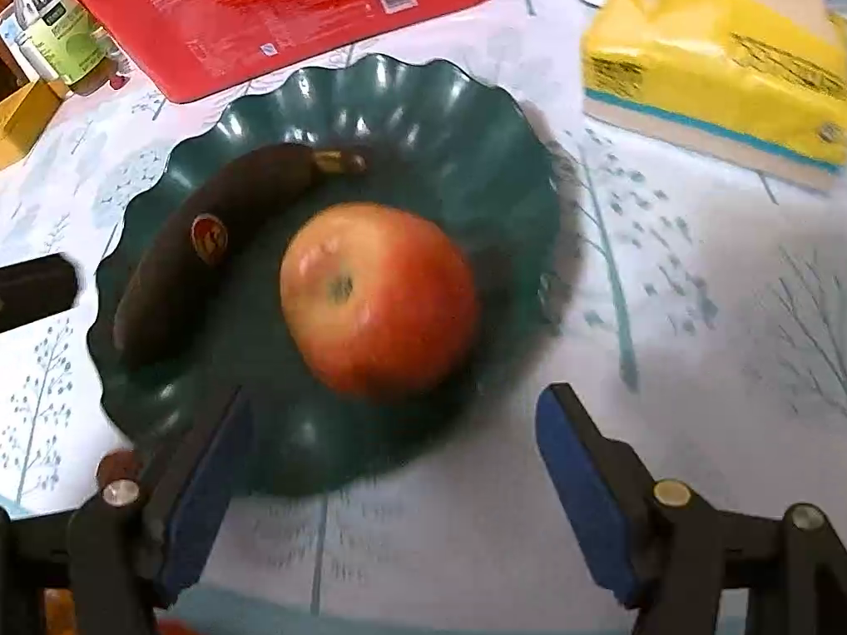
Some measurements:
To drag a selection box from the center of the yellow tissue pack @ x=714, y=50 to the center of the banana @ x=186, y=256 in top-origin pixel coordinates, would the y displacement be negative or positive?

positive

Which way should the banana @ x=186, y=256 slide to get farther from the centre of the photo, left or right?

left

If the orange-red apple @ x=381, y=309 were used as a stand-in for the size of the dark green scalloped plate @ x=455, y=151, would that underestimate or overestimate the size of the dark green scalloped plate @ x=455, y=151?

underestimate

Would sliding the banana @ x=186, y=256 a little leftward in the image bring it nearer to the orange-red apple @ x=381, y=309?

no

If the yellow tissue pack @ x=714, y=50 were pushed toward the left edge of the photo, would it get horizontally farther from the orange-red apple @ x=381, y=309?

no

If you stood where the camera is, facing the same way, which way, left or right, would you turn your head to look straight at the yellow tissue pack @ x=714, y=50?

right

